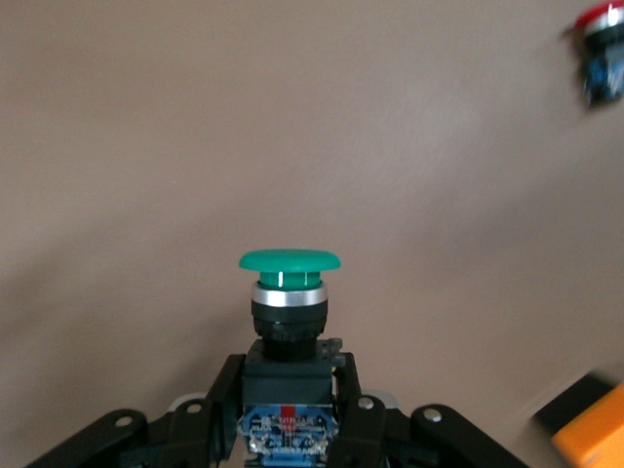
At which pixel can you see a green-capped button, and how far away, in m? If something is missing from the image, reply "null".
(290, 261), 0.132 meters
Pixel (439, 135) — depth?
It's 0.337 meters away.
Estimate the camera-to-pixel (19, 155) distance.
Somewhere near 0.333 meters.
